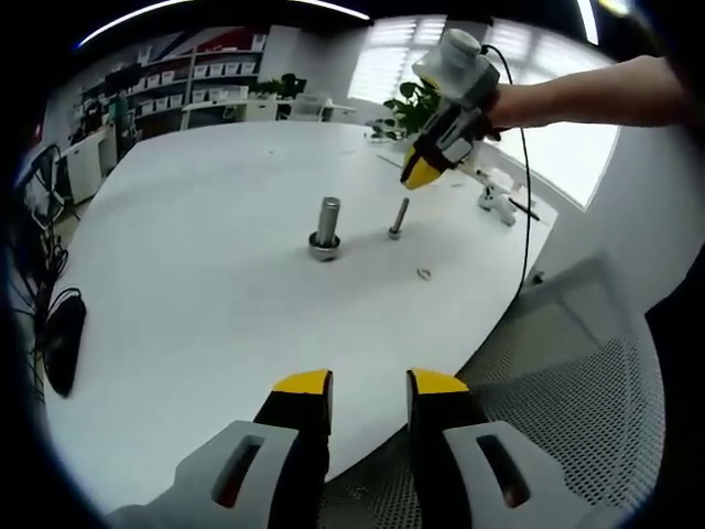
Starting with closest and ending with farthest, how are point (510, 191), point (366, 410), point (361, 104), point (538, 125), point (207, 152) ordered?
point (366, 410) → point (538, 125) → point (207, 152) → point (510, 191) → point (361, 104)

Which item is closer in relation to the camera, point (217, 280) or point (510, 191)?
point (217, 280)

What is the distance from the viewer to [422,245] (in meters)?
0.339

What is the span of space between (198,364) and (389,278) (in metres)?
0.214

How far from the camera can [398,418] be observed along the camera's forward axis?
0.150 m

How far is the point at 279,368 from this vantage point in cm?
15.7

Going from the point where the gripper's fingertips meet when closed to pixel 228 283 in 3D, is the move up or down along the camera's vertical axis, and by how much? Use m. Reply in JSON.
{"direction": "up", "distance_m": 0.036}

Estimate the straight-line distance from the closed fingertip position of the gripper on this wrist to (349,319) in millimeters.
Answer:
87

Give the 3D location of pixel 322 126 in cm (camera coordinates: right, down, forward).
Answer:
(-21.7, -69.3, 97.2)

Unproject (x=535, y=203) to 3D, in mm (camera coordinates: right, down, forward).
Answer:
(1016, -391, 1093)

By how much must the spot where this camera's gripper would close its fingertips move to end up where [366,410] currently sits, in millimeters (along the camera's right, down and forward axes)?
(2, 54, 26)

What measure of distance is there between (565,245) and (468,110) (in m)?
2.515

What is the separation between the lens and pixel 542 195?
185.3 centimetres

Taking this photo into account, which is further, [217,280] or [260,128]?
[260,128]

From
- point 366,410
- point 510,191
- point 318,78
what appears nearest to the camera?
point 366,410

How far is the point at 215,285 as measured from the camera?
0.193 metres

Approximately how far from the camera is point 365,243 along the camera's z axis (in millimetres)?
306

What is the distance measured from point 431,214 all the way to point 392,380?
0.344 meters

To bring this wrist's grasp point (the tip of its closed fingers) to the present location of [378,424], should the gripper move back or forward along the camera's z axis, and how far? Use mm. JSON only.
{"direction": "forward", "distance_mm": 19}

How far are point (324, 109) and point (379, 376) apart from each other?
310.7 cm

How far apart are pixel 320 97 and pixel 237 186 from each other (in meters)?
2.805

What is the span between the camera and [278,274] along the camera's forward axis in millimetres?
227

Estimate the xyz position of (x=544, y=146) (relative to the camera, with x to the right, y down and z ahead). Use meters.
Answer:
(1.851, -1.274, 1.643)

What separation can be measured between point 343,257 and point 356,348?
119 millimetres

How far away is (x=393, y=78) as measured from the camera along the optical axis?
2.637 meters

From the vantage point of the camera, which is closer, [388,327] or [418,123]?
[388,327]

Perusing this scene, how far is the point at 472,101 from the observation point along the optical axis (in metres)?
0.176
